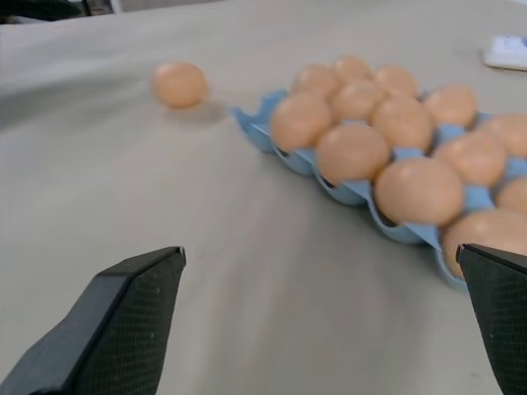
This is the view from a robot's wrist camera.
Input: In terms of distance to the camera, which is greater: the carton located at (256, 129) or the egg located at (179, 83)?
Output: the egg
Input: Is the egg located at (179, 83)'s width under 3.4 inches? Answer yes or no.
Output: yes
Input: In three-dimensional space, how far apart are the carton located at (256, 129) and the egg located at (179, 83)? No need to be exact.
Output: 4 inches
